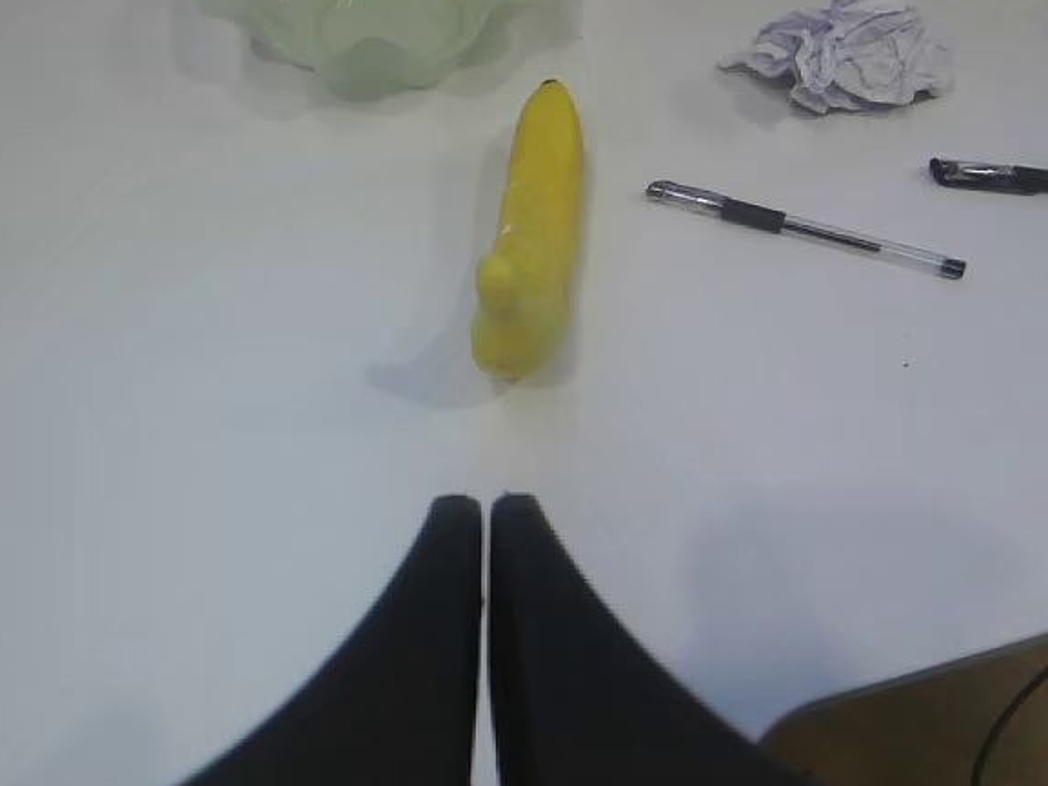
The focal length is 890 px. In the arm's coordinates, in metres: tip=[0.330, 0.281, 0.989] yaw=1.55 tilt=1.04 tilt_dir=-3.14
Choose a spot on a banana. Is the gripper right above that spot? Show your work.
Banana: pixel (534, 240)
Spot straight below the gripper: below the picture
Gap right in the picture ~ 0.019 m
Gap up in the picture ~ 0.233 m
Picture right, in the arm's axes = (cos(yaw), sin(yaw)) = (cos(1.55), sin(1.55)) = (0.021, 1.000)
Picture up, in the arm's axes = (-sin(yaw), cos(yaw)) = (-1.000, 0.021)
Move = gap right * picture right + gap up * picture up = 0.019 * (0.021, 1.000) + 0.233 * (-1.000, 0.021) = (-0.233, 0.024) m
New position = tip + move = (0.330, 0.281) + (-0.233, 0.024) = (0.097, 0.305) m
Length of the move = sqrt((-0.233)**2 + 0.024**2) = 0.234 m
Lined up (within 0.02 m)? 0.234 >= 0.02, so no
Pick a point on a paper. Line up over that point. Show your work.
Paper: pixel (845, 46)
Spot straight below the gripper: below the picture
Gap right in the picture ~ 0.182 m
Gap up in the picture ~ 0.354 m
Picture right, in the arm's axes = (cos(yaw), sin(yaw)) = (cos(1.55), sin(1.55)) = (0.021, 1.000)
Picture up, in the arm's axes = (-sin(yaw), cos(yaw)) = (-1.000, 0.021)
Move = gap right * picture right + gap up * picture up = 0.182 * (0.021, 1.000) + 0.354 * (-1.000, 0.021) = (-0.350, 0.189) m
New position = tip + move = (0.330, 0.281) + (-0.350, 0.189) = (-0.020, 0.470) m
Length of the move = sqrt((-0.350)**2 + 0.189**2) = 0.398 m
Lined up before moving (within 0.02 m)? 0.398 >= 0.02, so no
